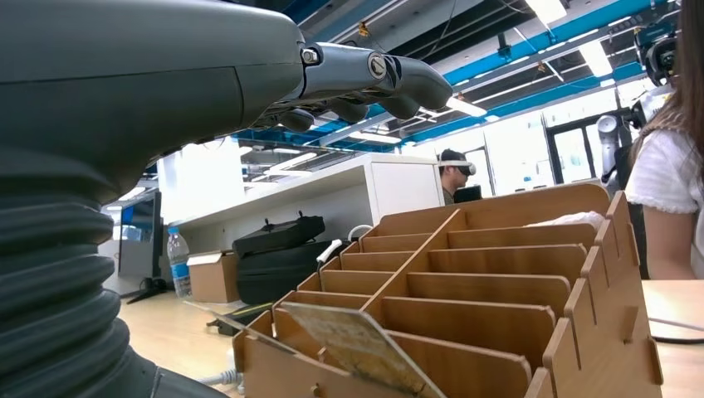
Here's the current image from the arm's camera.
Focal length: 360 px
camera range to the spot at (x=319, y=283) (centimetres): 28
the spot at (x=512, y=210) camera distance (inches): 9
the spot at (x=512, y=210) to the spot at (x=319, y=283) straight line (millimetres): 149
